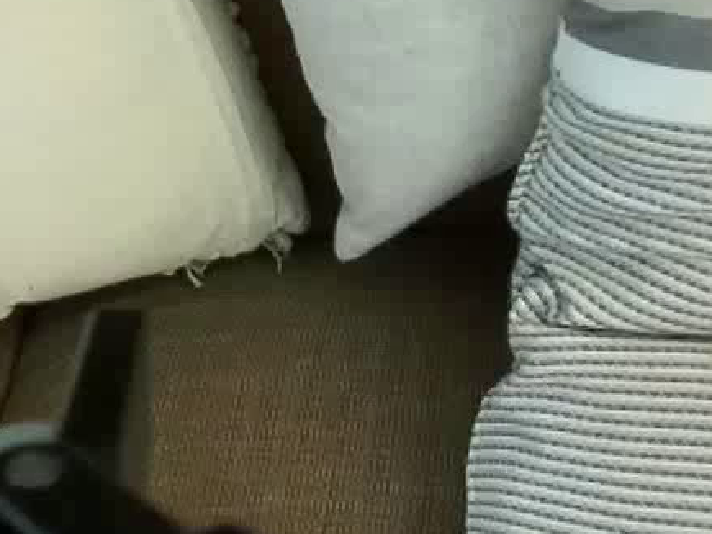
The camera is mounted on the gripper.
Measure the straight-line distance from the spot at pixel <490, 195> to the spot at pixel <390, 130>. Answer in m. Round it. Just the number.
0.16
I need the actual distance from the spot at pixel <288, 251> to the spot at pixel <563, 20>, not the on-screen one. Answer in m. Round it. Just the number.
0.32
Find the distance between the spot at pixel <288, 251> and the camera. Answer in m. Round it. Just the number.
0.82
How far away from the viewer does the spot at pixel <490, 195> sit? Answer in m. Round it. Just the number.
0.79
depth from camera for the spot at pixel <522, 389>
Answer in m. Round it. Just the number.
0.60
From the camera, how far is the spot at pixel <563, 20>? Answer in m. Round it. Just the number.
0.55
